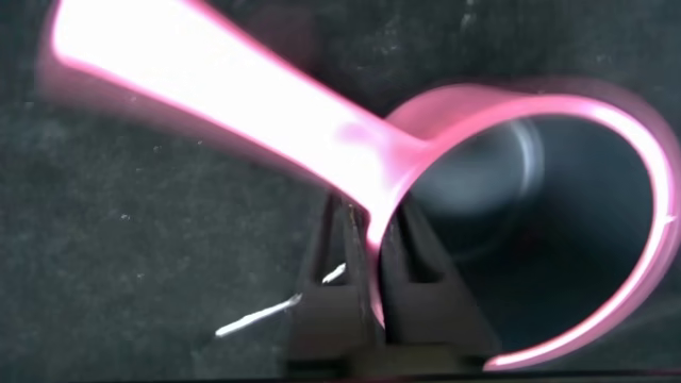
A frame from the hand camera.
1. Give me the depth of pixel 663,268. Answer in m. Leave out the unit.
0.182
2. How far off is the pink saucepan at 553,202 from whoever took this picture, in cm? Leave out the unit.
11.1
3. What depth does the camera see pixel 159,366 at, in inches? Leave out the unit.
6.3
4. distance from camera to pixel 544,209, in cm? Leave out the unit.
11.5
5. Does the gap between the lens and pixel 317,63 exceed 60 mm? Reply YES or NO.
YES
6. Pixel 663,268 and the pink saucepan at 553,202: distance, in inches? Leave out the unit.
5.2
